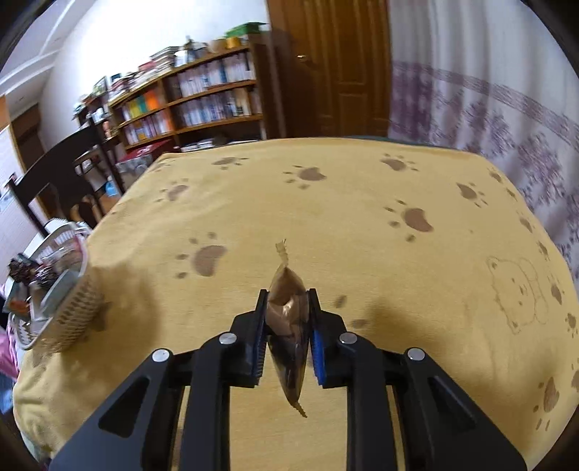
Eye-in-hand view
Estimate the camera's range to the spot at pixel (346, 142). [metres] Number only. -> 0.399
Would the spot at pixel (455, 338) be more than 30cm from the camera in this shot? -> No
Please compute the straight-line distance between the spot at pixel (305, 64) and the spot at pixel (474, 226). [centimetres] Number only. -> 154.5
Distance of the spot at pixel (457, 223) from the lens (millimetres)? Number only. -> 225
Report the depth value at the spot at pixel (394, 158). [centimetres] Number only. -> 34.6
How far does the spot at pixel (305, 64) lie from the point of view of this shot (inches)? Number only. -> 47.1
